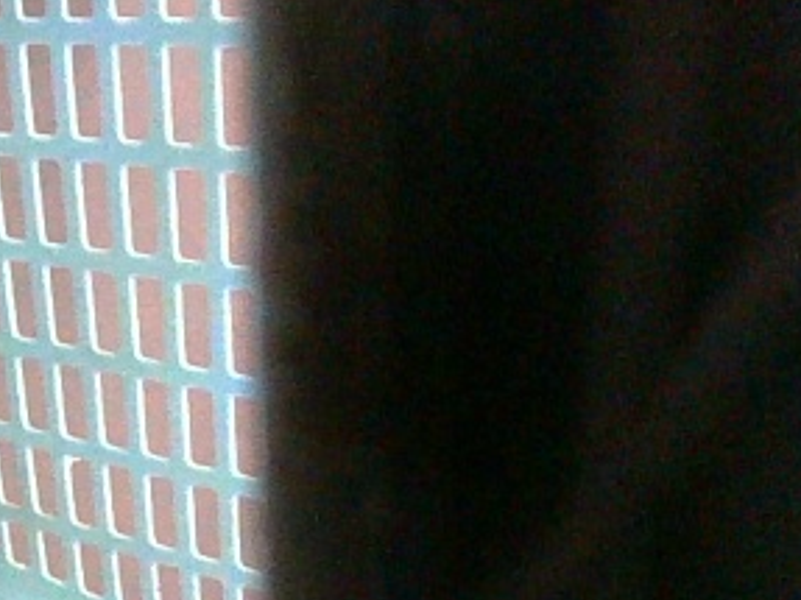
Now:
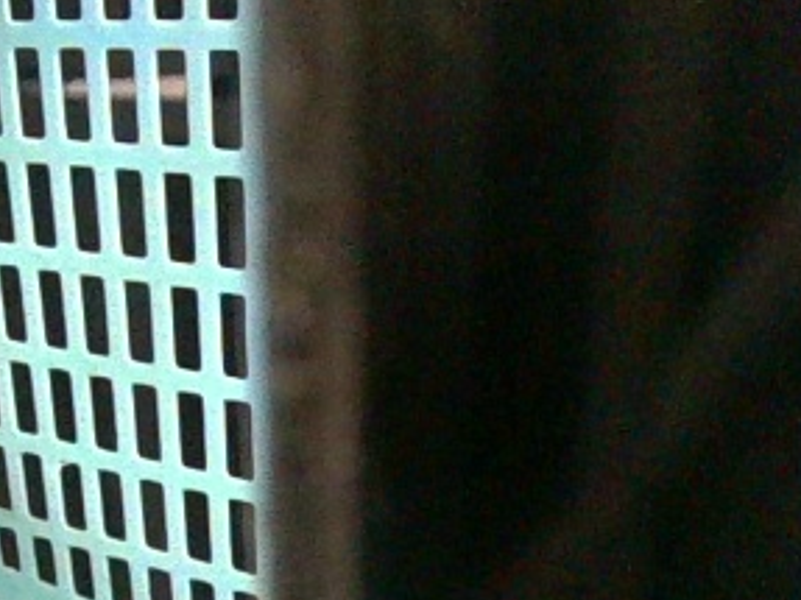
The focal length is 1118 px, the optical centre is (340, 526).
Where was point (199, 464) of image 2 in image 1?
[208, 461]
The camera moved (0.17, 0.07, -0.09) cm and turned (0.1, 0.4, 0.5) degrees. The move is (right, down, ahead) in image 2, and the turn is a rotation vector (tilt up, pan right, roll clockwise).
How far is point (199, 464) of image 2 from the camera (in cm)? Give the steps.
Same point in image 1: (208, 461)
Lens distortion: small
Without the rotation = (208, 461) rotated by (-0.1, -0.4, -0.5) degrees = (200, 464)
Disparity in x = 200 − 199 = 1 px, too small to triangulate
Depth by eye ≈ 28.4 cm
